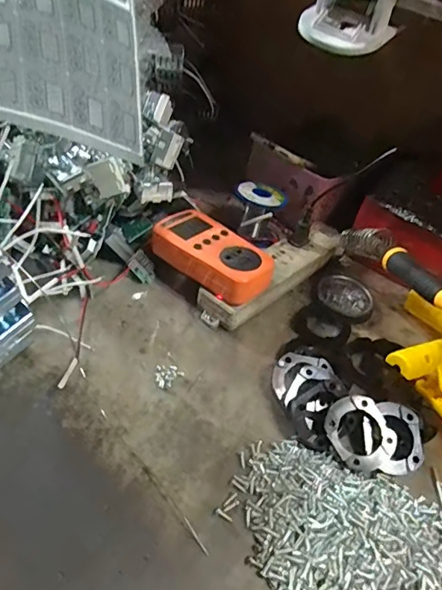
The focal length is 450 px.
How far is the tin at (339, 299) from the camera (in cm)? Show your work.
Edges: (318, 280), (372, 312)
Real span ≈ 7.2 cm
Span in pixels = sqrt((372 - 318)^2 + (312 - 280)^2) = 63 px
Depth = focal length * real span / span in pixels = 450 * 7.2 / 63 = 51.4 cm
